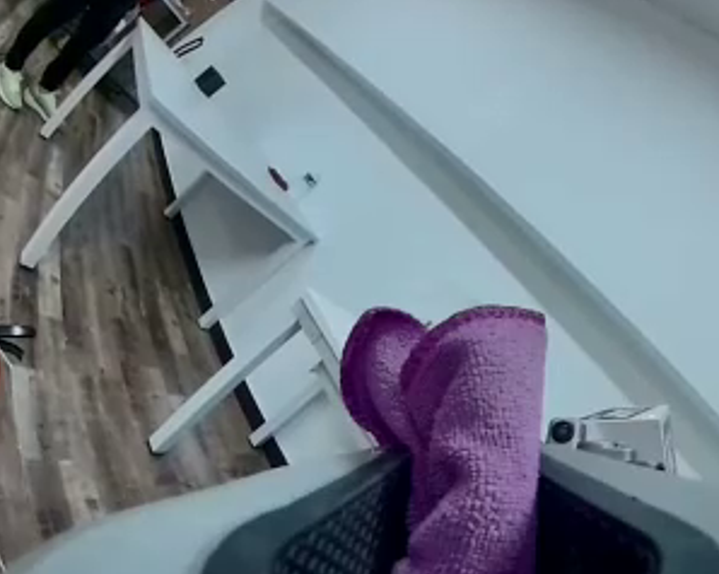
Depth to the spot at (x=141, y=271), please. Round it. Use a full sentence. In this image, the depth of the spot at (x=141, y=271) is roughly 172 cm.
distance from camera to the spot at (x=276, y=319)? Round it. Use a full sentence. The camera's distance to the spot at (x=276, y=319) comes out to 174 cm.
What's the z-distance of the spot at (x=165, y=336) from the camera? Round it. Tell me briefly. The depth of the spot at (x=165, y=336) is 157 cm.
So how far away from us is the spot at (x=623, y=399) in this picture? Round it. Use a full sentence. In this image, the depth of the spot at (x=623, y=399) is roughly 102 cm.
